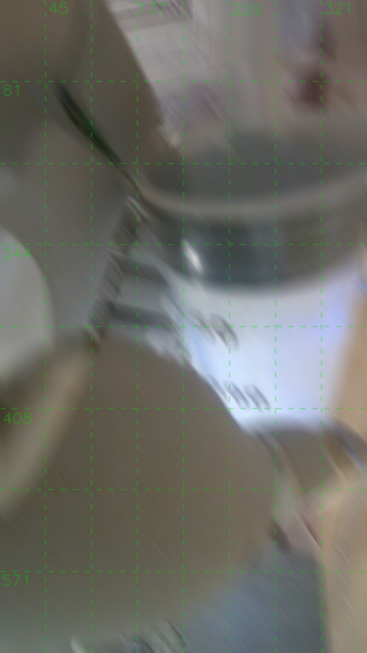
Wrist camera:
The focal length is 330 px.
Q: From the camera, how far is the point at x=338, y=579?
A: 0.603 meters
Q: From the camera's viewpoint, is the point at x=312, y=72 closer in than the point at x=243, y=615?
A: yes
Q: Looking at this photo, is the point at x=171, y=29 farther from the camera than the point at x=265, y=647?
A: no
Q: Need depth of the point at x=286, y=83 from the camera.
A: 0.424 meters
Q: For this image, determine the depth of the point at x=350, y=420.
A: 0.549 meters
